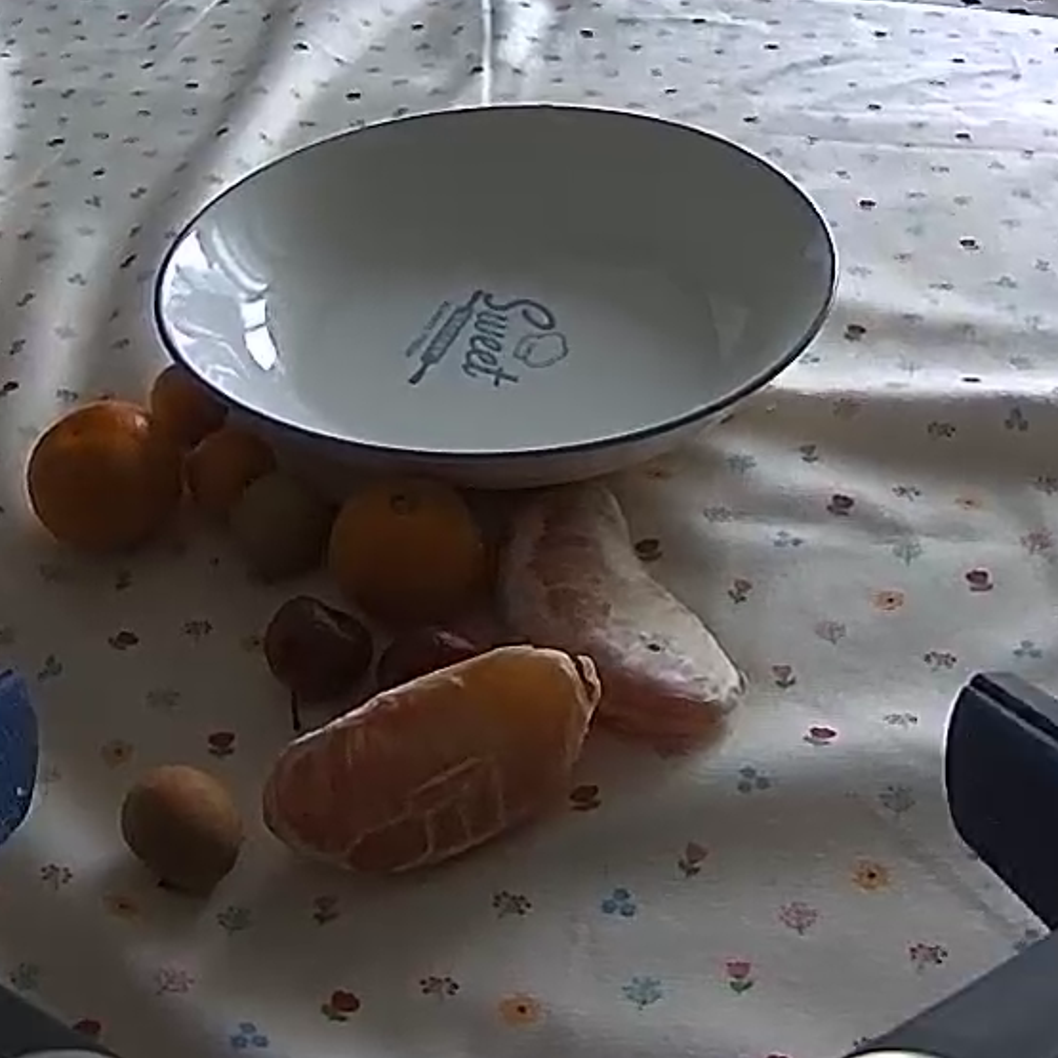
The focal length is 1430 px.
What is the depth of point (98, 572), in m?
0.382
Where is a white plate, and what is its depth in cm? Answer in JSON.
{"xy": [502, 296], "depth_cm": 47.3}
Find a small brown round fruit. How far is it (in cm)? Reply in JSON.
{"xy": [174, 822], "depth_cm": 29.1}
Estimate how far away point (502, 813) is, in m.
0.296
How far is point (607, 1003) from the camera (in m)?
0.266
